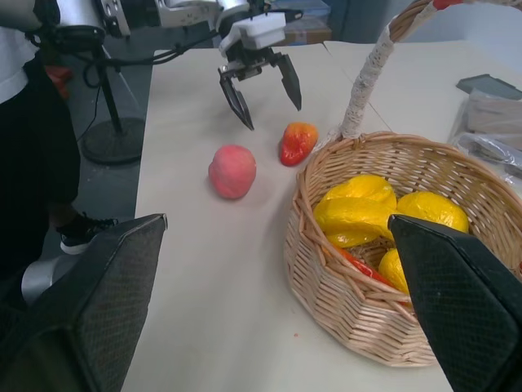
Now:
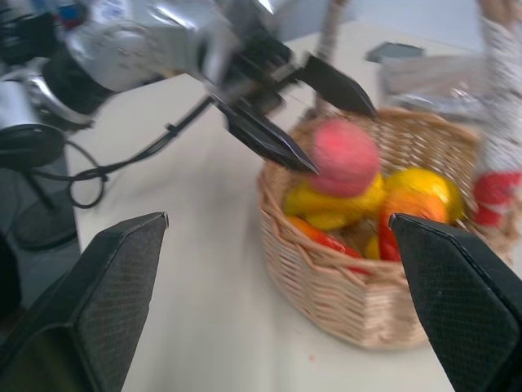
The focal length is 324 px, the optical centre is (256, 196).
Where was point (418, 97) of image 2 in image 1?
[490, 142]
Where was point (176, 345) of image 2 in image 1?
[194, 287]
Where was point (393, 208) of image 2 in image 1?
hidden
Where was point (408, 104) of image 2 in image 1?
[479, 146]
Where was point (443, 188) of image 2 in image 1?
hidden
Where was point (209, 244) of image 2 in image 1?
[246, 215]
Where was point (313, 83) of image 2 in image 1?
moved
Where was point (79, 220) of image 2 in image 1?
[146, 156]
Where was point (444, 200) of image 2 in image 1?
hidden
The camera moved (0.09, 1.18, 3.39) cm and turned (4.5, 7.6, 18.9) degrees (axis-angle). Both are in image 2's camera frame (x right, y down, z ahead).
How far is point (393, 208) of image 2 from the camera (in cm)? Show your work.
Same point in image 1: hidden, so can't triangulate
Depth ~ 26.2 cm
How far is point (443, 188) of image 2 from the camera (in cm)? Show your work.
Same point in image 1: hidden, so can't triangulate
Depth ~ 28.1 cm
